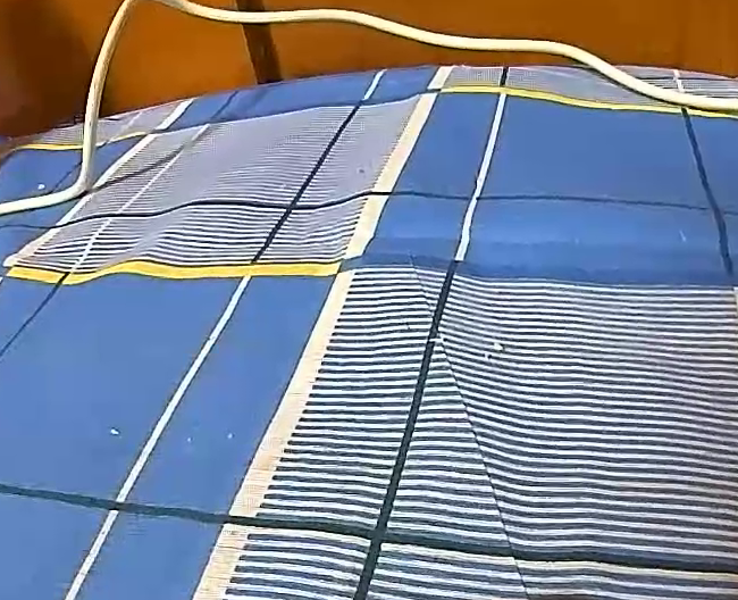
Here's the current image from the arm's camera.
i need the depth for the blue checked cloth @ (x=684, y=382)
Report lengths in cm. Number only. 17.8
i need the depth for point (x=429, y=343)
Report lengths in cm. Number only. 20.9
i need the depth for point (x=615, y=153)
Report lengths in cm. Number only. 29.2
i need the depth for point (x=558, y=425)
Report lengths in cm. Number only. 17.4
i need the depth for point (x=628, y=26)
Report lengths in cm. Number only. 38.6
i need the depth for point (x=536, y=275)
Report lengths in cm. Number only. 22.7
